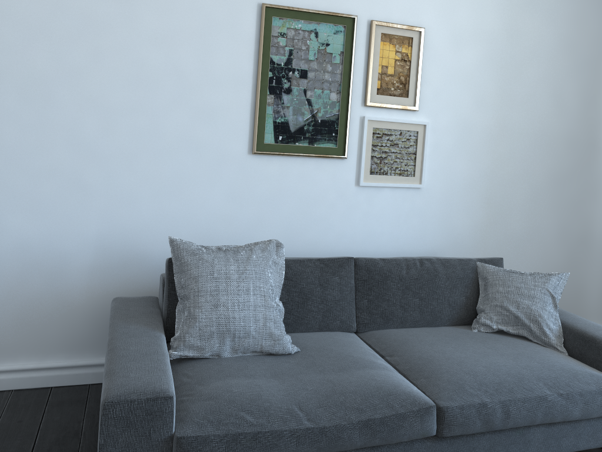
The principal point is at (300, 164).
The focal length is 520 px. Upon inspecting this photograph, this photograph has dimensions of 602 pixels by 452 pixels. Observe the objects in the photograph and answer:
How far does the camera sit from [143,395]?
161cm

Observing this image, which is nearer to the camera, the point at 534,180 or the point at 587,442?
the point at 587,442

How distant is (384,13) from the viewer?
9.95 feet

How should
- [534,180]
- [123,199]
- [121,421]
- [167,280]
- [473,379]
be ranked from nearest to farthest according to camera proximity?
[121,421]
[473,379]
[167,280]
[123,199]
[534,180]

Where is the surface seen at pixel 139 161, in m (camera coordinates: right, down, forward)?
(-0.83, -0.01, 2.65)

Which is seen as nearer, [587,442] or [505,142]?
[587,442]

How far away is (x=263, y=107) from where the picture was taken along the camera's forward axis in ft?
9.28

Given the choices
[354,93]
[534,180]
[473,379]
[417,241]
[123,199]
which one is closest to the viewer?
[473,379]

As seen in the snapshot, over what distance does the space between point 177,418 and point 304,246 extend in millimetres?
1380

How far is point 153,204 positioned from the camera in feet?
8.82

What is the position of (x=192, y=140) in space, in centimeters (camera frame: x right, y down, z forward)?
(-57, -13, 273)

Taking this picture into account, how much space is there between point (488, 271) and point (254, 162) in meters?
1.41

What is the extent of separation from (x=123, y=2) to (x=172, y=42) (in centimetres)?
30

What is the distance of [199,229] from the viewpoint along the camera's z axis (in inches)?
109

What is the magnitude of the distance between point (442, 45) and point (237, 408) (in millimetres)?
2356

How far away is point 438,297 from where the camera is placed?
2.75 meters

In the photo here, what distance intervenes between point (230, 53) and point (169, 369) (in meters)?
1.62

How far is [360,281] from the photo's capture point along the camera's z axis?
267 centimetres

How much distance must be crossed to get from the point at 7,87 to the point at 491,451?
104 inches

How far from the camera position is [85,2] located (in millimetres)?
2529

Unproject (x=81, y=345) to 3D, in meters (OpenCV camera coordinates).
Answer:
(-1.11, 0.92, 2.62)

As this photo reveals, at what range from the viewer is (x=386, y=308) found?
2.66 meters
